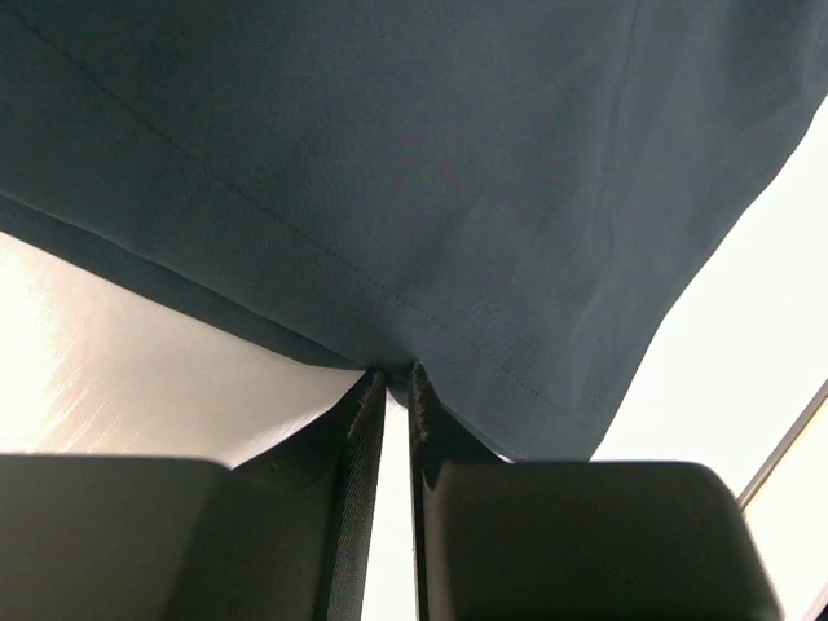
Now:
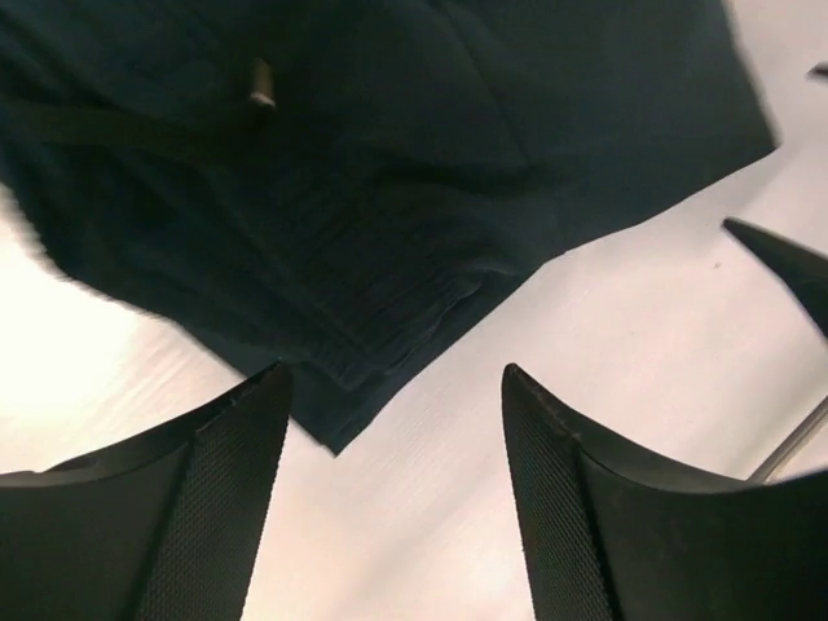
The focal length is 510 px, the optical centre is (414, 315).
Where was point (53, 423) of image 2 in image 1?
out of view
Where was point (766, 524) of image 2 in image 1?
on the gripper
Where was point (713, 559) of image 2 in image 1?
on the gripper
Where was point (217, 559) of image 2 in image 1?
on the gripper
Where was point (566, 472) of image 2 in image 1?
on the gripper
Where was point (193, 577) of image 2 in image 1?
on the gripper
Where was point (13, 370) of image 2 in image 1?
out of view
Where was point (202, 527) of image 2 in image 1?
on the gripper
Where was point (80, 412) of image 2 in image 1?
out of view
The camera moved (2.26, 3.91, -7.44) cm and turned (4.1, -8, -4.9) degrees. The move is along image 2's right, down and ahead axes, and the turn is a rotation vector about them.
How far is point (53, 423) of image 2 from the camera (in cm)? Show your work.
In image 1: out of view, so can't triangulate
Depth by eye ≈ 19.1 cm
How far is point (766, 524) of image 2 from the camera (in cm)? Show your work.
In image 1: it moves with the camera, so can't triangulate
Depth by eye ≈ 4.2 cm
